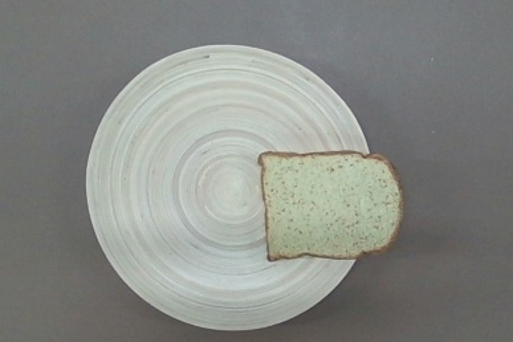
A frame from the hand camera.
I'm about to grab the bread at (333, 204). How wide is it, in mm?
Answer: 141 mm
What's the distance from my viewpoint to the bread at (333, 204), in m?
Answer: 0.519 m
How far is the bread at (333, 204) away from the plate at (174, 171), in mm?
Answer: 175 mm
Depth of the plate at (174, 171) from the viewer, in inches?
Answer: 21.9 in
